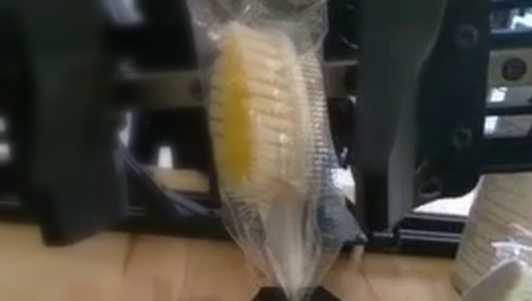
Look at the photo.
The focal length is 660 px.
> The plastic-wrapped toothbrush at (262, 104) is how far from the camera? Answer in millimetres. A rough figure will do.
107
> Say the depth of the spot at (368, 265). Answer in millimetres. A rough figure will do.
656
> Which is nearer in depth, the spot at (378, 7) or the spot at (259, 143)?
spot at (259, 143)
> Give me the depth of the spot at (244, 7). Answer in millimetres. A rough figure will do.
115
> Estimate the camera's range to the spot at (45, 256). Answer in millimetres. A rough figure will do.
572
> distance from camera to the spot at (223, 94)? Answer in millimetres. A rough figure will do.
108
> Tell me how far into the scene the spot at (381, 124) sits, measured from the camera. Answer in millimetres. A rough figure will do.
123
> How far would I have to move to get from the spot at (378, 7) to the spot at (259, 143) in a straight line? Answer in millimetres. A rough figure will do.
60
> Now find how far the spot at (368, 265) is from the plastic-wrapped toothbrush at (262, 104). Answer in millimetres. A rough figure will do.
571
